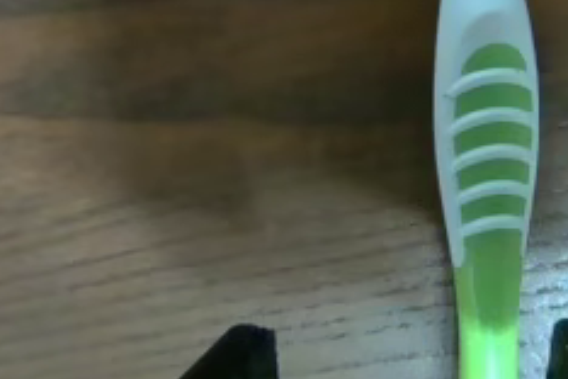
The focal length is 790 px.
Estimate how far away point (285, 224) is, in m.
0.116
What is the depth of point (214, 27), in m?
0.110
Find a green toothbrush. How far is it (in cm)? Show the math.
Pixel: (484, 86)
Endpoints: (435, 82), (535, 82)
Size in pixels = 535 − 435 = 100 px
Actual size ≈ 1.2 cm
Distance from the camera = focal length × actual size / size in pixels = 790 × 1.2 / 100 = 9.5 cm
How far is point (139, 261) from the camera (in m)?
0.120
